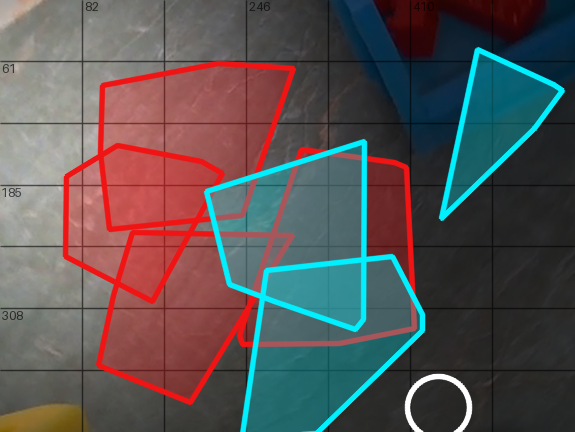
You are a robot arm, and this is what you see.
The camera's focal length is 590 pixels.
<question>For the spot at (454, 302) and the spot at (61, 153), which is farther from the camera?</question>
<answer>the spot at (61, 153)</answer>
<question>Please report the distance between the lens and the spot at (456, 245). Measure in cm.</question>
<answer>31.6 centimetres</answer>
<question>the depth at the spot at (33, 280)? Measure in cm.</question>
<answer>41.9 centimetres</answer>
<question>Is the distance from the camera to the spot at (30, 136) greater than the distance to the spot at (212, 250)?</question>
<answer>yes</answer>
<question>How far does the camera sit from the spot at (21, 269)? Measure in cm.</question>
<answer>42.7 centimetres</answer>
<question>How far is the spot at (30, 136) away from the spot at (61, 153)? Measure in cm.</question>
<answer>3.9 centimetres</answer>
